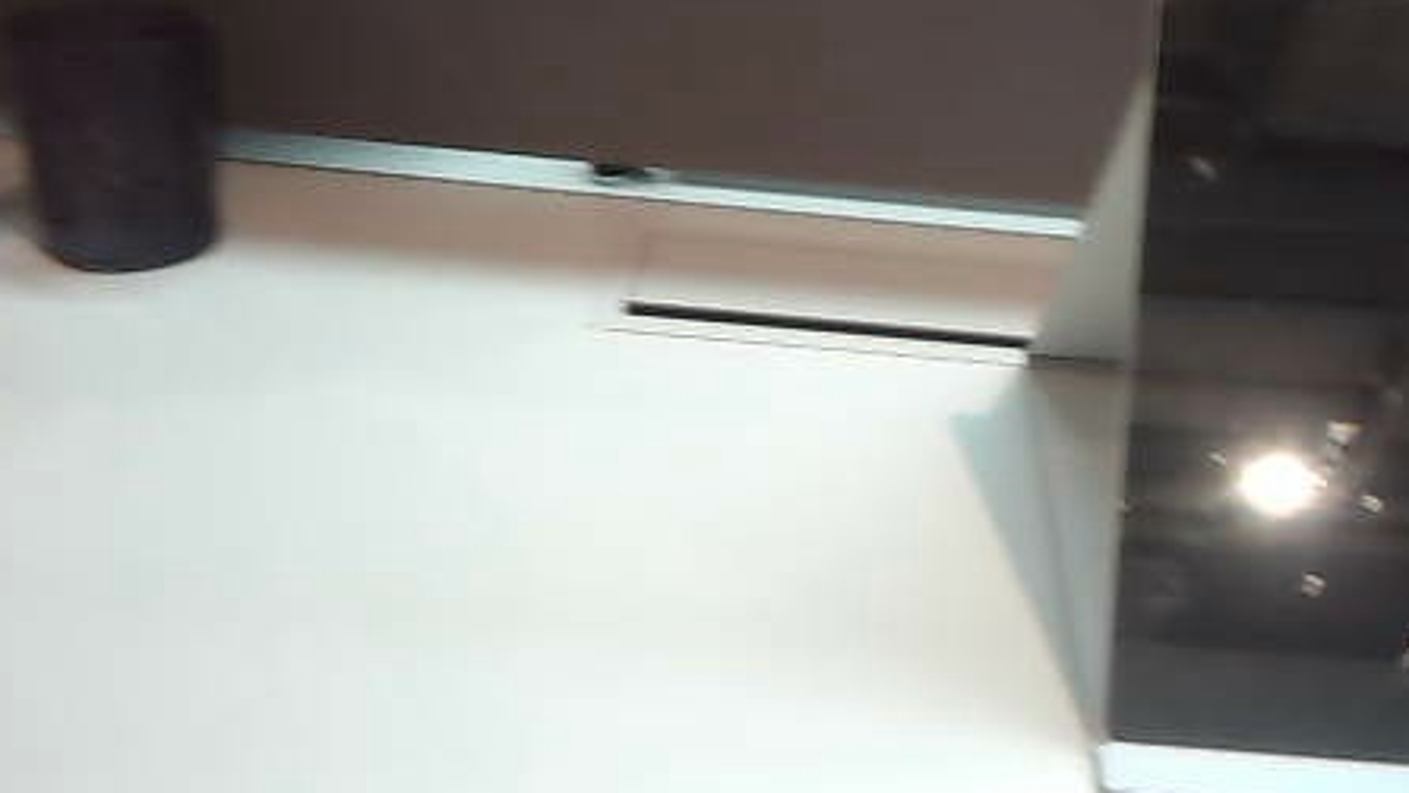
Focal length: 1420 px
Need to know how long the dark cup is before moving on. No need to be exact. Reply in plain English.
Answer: I'd say 4 inches.
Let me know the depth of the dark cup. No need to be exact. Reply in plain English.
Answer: About 23 inches from the camera.
